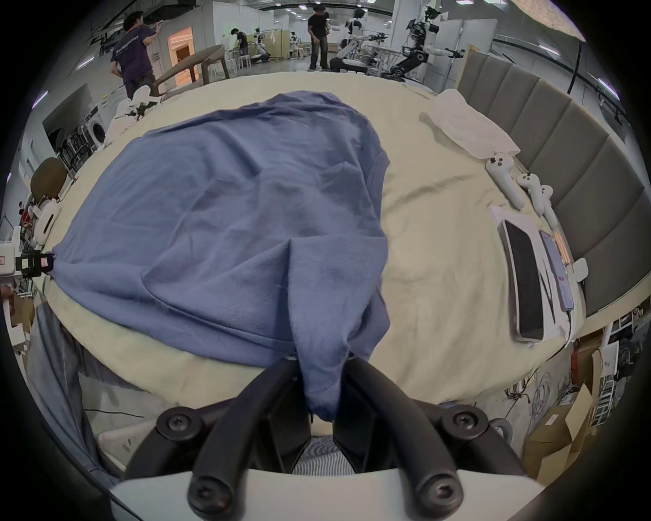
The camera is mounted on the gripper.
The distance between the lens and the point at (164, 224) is 17.6 centimeters.
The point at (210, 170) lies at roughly 21.2 centimeters from the camera.
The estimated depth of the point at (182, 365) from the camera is 11.5 centimeters.
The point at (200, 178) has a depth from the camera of 20.7 centimeters.
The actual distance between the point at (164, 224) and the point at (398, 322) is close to 27.0 centimeters.
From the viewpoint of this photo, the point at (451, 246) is 17.6 centimeters away.
